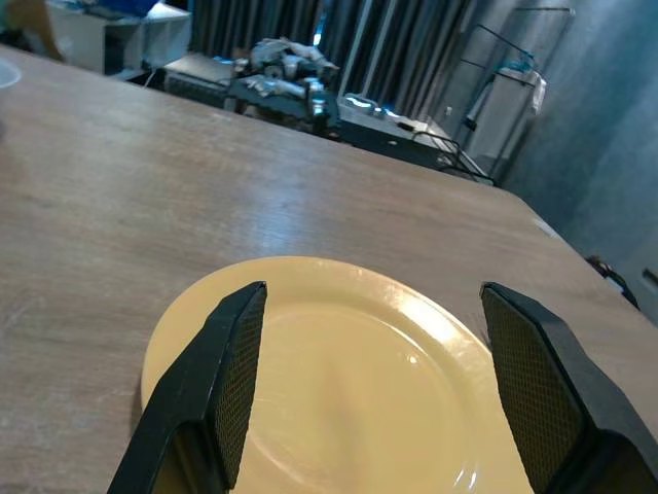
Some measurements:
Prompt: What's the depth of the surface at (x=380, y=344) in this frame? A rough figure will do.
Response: Roughly 0.27 meters.

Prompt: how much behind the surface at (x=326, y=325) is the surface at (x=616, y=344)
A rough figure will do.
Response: 0.11 meters more distance.

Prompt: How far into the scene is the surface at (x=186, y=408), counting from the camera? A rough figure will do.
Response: About 0.07 meters.

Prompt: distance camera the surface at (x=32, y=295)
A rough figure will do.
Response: I'd estimate 0.23 meters.

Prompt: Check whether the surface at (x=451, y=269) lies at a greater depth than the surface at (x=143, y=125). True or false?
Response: false

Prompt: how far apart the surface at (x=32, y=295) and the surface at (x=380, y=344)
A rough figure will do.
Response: Estimated: 0.20 meters.

